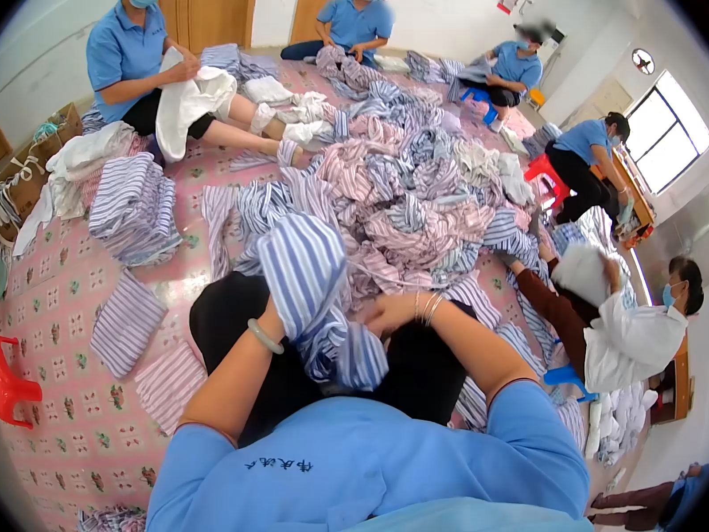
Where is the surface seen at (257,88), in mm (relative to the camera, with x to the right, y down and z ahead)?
(-520, -974, 1182)

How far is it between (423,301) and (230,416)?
1.147 ft

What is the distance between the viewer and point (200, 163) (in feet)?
3.23

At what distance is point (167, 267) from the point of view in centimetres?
79.0

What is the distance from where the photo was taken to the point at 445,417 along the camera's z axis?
19.83 inches

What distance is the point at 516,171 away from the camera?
1174 mm

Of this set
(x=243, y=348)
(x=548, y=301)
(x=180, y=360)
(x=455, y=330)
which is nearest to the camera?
(x=243, y=348)

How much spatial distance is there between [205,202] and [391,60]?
6.261ft

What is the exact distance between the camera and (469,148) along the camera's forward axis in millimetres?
1109

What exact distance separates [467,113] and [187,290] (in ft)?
7.32

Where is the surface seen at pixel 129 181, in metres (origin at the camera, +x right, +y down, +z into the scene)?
(-0.680, -0.259, 0.584)

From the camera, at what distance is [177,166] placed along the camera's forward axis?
955 millimetres

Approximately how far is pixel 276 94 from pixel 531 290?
1.58m

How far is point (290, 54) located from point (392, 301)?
1.93m

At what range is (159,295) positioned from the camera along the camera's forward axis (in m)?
0.74

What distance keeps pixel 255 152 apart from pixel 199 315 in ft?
2.76

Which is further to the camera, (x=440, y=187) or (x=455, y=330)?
(x=440, y=187)

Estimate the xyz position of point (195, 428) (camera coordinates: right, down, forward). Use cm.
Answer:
(-20.0, 20.7, 25.4)

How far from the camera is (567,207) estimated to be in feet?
5.40

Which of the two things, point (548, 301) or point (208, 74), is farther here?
point (548, 301)

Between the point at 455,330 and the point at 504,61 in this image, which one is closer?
the point at 455,330

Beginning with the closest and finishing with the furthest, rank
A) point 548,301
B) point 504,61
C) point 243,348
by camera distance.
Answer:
point 243,348 → point 548,301 → point 504,61

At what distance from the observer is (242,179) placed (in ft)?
3.35
